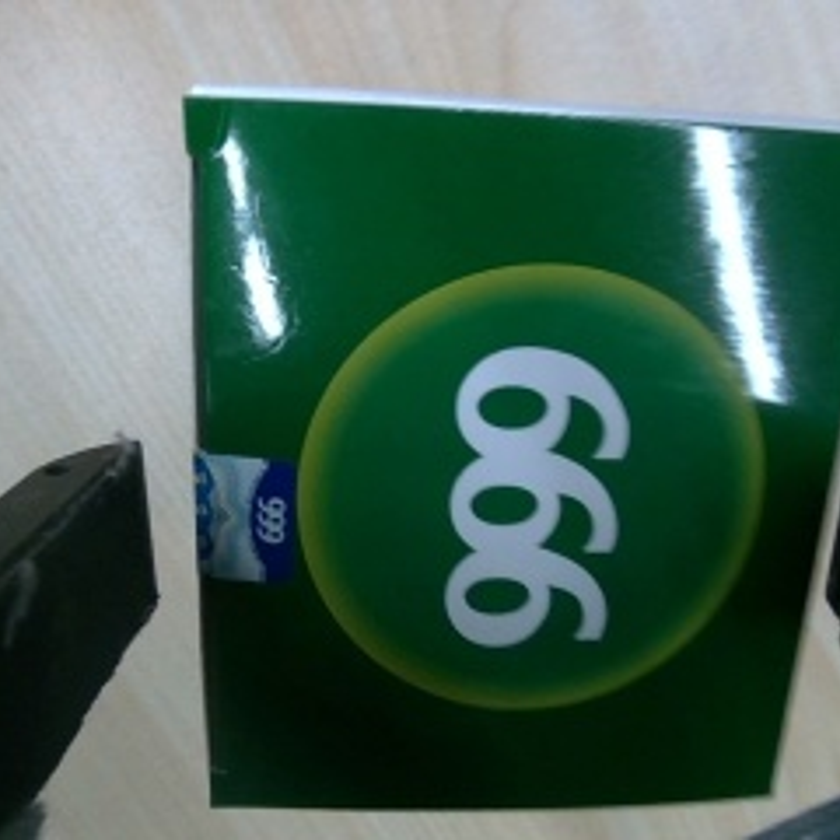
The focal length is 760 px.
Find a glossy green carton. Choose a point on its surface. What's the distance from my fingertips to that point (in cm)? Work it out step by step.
Where the fingertips would meet: at (479, 463), depth ≈ 11.2 cm
Glossy green carton: at (530, 295), depth ≈ 8.5 cm
Ahead = object depth - fingertip depth = 8.5 - 11.2 = -2.7 cm
Right of the fingertips ≈ 0.4 cm
Down from the fingertips ≈ -2.0 cm
Total distance = sqrt(ahead^2 + right^2 + down^2) = sqrt((-2.7)^2 + 0.4^2 + (-2.0)^2) = 3.4 cm
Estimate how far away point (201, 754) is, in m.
0.19
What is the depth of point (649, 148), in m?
0.08
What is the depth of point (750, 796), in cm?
10.5
